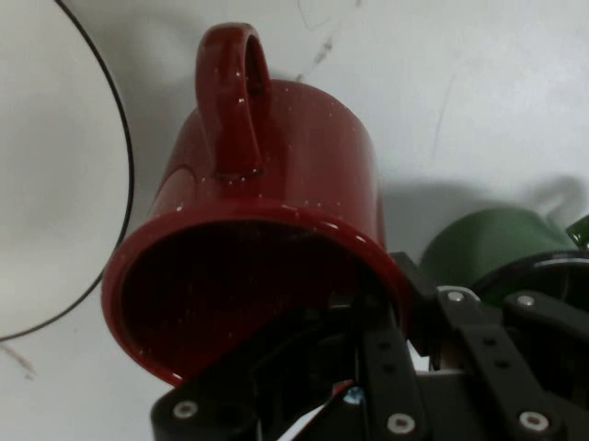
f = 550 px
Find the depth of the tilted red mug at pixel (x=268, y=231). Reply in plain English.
The depth of the tilted red mug at pixel (x=268, y=231) is 24.7 cm.
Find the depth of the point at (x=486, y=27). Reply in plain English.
The distance between the lens and the point at (x=486, y=27) is 24.1 cm.
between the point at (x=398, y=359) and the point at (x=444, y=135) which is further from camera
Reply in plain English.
For the point at (x=398, y=359) versus the point at (x=444, y=135), the deeper object is the point at (x=444, y=135).
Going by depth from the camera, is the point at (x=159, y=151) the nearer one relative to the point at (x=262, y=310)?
Nope
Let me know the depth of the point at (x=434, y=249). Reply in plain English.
The camera is separated from the point at (x=434, y=249) by 26.0 cm.
